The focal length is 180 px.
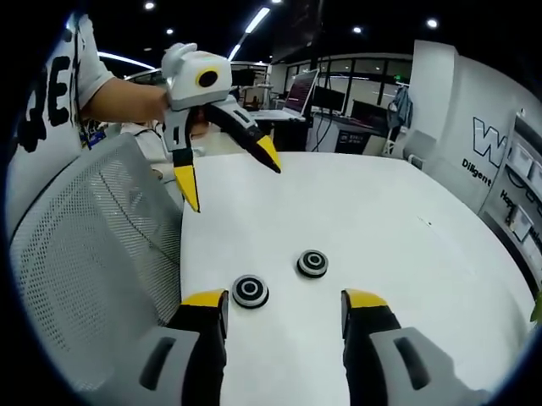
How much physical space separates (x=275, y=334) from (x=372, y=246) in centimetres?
22.7

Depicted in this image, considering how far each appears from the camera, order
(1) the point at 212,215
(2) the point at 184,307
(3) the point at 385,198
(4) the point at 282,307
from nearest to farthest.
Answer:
1. (2) the point at 184,307
2. (4) the point at 282,307
3. (1) the point at 212,215
4. (3) the point at 385,198

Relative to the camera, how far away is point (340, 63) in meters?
3.023

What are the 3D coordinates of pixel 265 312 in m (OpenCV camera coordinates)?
(-0.016, 0.124, 0.185)

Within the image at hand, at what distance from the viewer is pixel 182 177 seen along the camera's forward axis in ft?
0.553

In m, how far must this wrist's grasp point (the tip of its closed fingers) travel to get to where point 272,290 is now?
0.097

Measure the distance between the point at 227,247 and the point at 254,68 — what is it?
5438 millimetres

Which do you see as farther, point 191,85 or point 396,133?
point 396,133

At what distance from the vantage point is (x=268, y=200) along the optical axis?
37.7cm

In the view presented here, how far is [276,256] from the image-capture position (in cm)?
25.8

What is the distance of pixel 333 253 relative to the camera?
10.73 inches

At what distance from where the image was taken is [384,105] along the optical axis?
8.102 ft

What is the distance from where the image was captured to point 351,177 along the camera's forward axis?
53.0cm

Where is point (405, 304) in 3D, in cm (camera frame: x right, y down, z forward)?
(19.0, 14.7, 19.0)

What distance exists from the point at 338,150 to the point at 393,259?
6.608 feet

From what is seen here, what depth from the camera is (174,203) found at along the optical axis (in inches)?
12.16

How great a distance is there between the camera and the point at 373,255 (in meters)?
0.272

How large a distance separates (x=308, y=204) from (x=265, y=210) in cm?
9.6

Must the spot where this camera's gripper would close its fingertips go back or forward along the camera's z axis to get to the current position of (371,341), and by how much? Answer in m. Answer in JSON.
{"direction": "back", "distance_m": 0.081}

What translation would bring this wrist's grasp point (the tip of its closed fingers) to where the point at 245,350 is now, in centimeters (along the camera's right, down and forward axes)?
(-4.0, 9.0, 1.7)

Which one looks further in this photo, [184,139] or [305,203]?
[305,203]

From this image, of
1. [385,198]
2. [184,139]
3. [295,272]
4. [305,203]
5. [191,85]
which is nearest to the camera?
[191,85]

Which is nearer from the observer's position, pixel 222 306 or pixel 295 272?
pixel 222 306

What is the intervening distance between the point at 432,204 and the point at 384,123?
2048 mm

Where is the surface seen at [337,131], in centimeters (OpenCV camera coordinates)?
(68.5, -89.2, 188.2)

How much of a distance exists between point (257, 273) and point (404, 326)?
228 mm

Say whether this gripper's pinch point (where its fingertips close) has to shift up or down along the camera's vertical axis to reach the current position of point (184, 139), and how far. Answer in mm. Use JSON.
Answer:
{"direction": "up", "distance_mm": 138}
